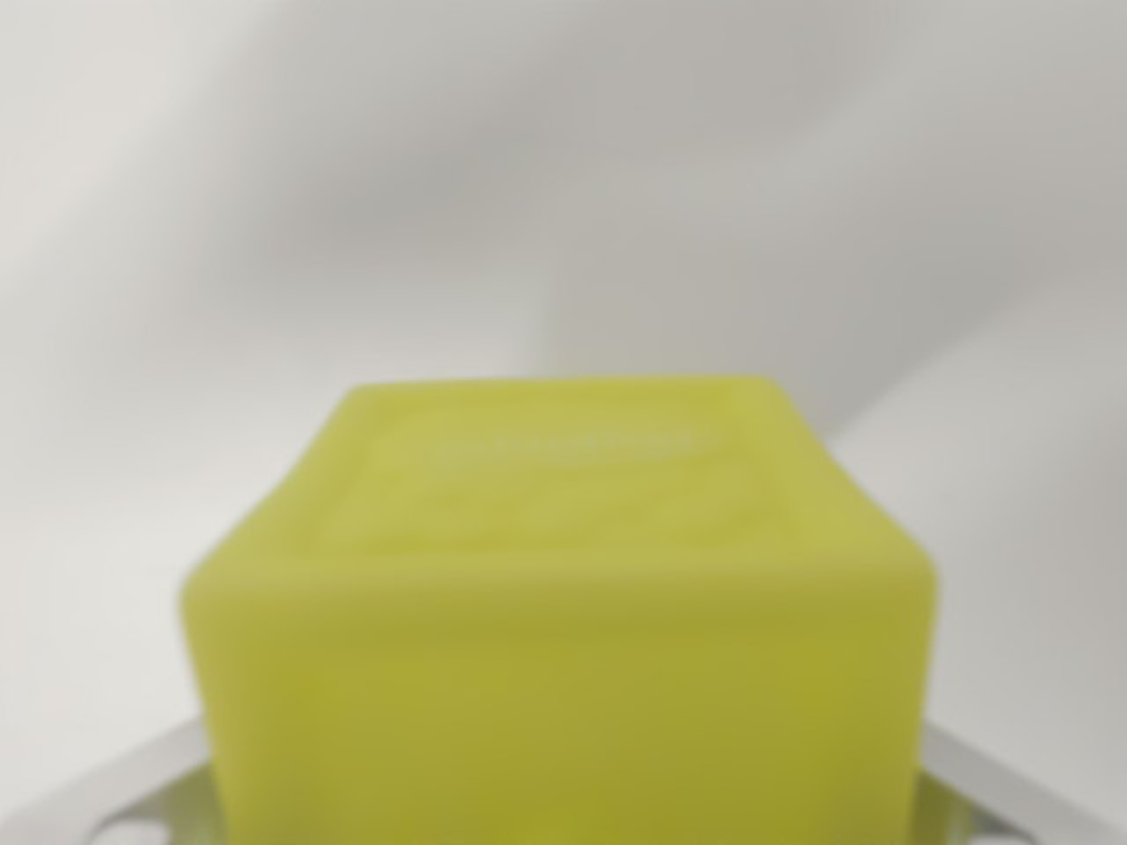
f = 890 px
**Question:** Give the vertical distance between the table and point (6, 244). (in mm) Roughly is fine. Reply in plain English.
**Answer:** Its height is 0 millimetres.

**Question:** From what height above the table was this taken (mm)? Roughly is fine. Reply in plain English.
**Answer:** It's 166 millimetres up.

